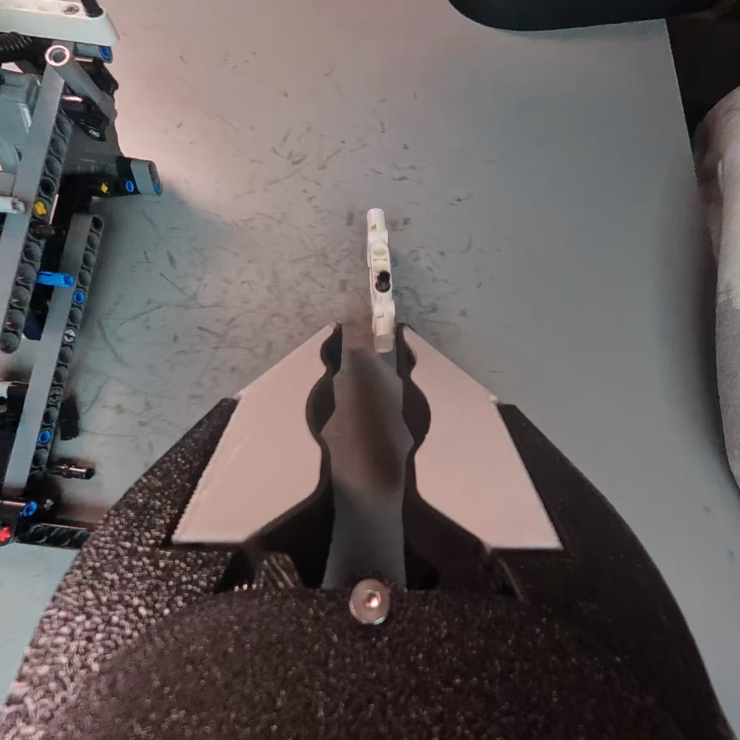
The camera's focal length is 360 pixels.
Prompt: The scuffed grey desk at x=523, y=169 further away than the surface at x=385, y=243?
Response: Yes.

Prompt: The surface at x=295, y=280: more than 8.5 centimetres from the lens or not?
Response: Yes.

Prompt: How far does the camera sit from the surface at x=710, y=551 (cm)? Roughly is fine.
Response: 14 centimetres or so.

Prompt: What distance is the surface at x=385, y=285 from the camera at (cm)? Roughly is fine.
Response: Its depth is about 14 centimetres.

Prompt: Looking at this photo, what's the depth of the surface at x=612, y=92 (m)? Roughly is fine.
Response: Roughly 0.20 metres from the viewpoint.

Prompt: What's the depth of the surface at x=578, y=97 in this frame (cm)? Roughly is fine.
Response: About 20 centimetres from the camera.

